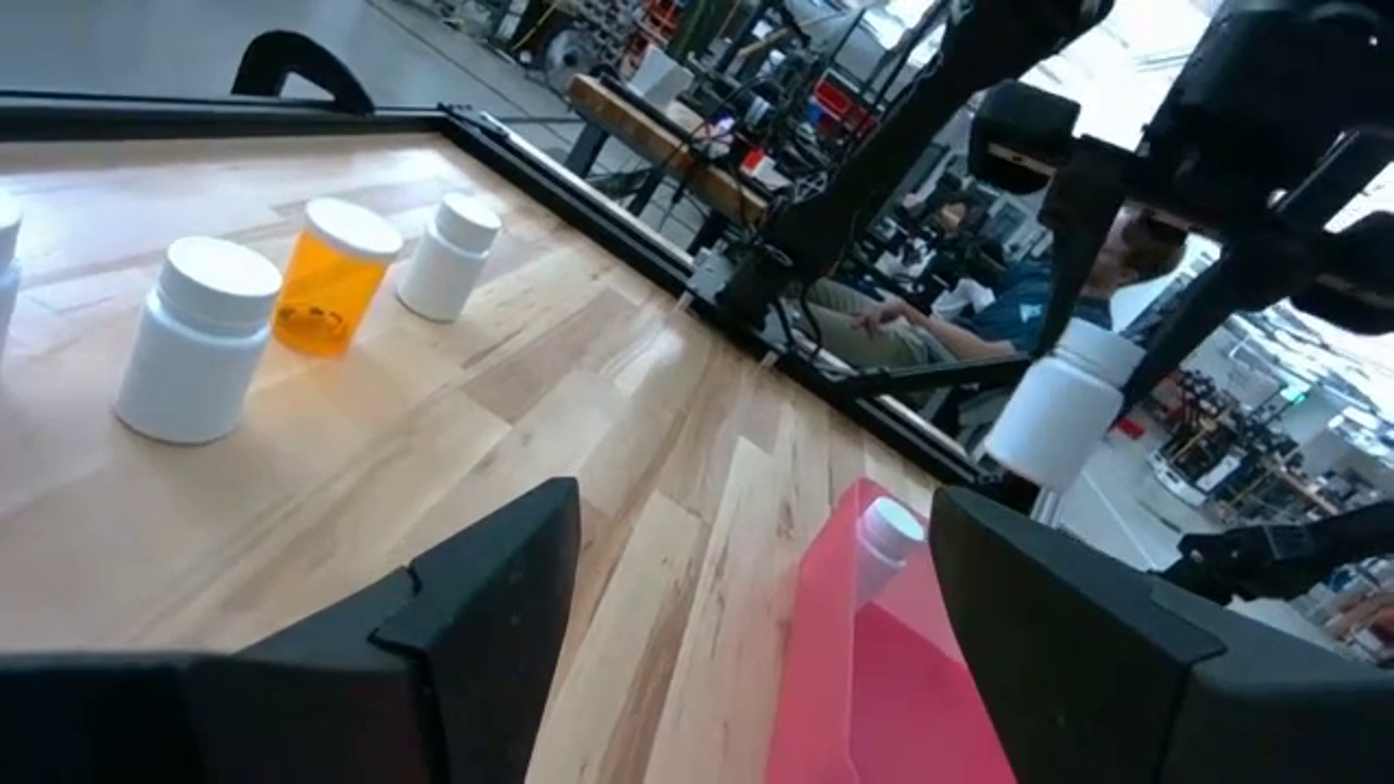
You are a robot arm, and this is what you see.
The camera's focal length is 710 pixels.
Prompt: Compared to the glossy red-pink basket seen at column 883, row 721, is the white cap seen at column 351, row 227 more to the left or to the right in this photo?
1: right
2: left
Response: 2: left

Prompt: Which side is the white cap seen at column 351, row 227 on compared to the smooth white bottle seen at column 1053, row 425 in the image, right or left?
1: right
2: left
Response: 2: left

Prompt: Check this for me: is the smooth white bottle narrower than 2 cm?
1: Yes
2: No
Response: 2: No

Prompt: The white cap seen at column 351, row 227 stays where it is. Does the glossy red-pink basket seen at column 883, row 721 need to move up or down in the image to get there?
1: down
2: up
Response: 2: up

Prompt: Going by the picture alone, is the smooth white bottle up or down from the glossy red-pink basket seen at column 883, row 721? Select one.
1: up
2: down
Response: 1: up

